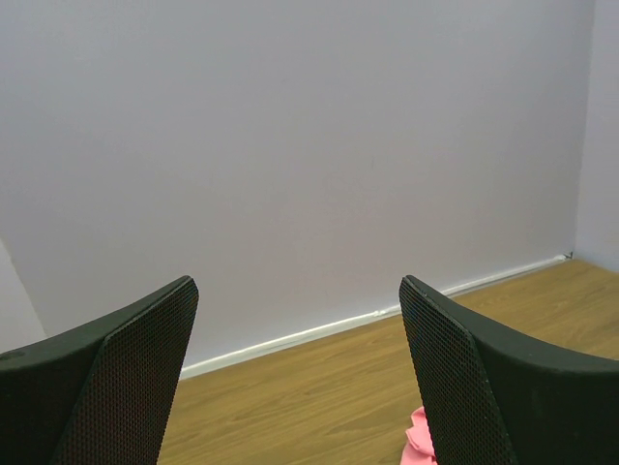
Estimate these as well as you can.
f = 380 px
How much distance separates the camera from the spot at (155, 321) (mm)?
The depth is 111 millimetres.

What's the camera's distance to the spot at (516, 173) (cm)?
It's about 85.1 centimetres away.

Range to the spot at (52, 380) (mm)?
The camera is 68 millimetres from the spot at (52, 380).

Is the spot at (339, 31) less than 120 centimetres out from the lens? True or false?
true

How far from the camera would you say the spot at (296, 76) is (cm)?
Estimated at 65.1 centimetres.

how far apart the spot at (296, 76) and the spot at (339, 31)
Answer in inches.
Around 4.3 inches.

